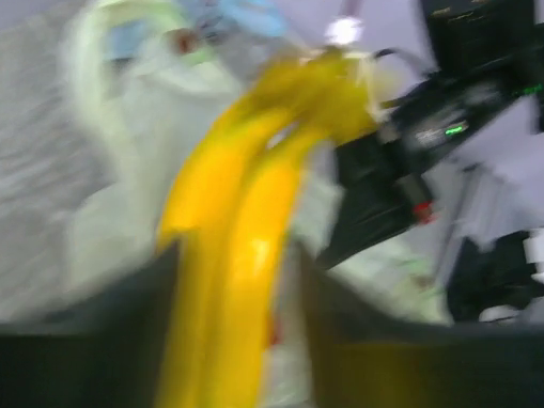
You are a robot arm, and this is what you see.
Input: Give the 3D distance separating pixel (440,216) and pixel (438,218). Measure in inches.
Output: 0.3 in
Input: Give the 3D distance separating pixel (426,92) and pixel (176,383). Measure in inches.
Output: 11.3 in
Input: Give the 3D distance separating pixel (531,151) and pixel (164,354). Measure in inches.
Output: 33.1 in
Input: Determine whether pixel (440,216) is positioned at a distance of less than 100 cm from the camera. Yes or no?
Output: yes
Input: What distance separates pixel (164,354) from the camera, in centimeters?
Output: 9.7 cm
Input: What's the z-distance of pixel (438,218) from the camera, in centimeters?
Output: 72.4 cm
